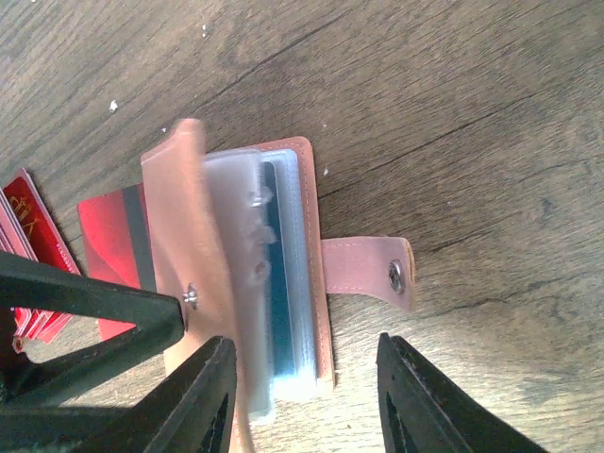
**Question:** Give me the depth of the spot at (64, 346).
**Answer:** About 21.4 centimetres.

**Question:** Give me the depth of the spot at (25, 172).
**Answer:** About 21.3 centimetres.

**Question:** Give me the depth of the spot at (334, 151).
**Answer:** About 14.2 centimetres.

**Question:** Give me the depth of the spot at (470, 212).
**Answer:** About 12.6 centimetres.

**Question:** Give me the depth of the spot at (232, 196).
**Answer:** About 12.1 centimetres.

**Question:** Give me the depth of the spot at (40, 92).
**Answer:** About 20.5 centimetres.

**Question:** Estimate how far from the lens the spot at (494, 304) is.
**Answer:** About 12.5 centimetres.

**Question:** Measure how far the spot at (334, 151) and the spot at (232, 196) are from each other.
**Answer:** About 4.6 centimetres.

